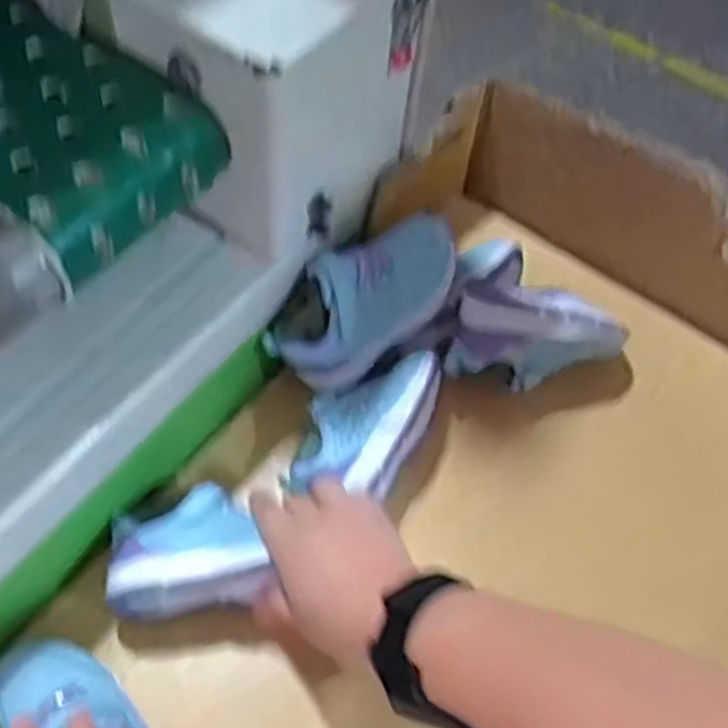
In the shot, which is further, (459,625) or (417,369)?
(417,369)

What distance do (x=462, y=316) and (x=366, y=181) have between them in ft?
0.41

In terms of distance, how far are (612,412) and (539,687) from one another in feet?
1.15

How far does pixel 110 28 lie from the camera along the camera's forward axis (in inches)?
20.50

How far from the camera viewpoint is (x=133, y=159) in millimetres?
486

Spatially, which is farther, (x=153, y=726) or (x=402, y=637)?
(x=153, y=726)

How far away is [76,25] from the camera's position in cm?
52.9

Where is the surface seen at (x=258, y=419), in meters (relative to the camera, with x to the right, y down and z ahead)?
(-0.084, 0.045, 0.678)

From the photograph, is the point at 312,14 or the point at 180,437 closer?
the point at 312,14

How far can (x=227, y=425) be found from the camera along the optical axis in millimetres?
672

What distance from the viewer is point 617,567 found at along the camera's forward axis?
0.67 m

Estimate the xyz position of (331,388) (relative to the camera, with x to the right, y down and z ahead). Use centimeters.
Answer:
(-2.5, 1.9, 65.2)

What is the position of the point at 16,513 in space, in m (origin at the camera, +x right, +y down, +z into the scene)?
(-0.219, 0.094, 0.529)

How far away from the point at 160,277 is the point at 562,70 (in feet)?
5.59

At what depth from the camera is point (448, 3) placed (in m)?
2.26

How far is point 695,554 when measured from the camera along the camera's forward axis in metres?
0.69

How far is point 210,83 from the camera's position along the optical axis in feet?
1.64

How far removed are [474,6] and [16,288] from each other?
1.98m

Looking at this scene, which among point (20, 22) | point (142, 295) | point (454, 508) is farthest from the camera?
point (454, 508)

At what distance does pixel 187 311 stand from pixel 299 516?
0.17 meters

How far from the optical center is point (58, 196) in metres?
0.47

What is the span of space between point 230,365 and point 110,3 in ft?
0.84

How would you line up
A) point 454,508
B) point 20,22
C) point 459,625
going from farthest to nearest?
point 454,508
point 20,22
point 459,625
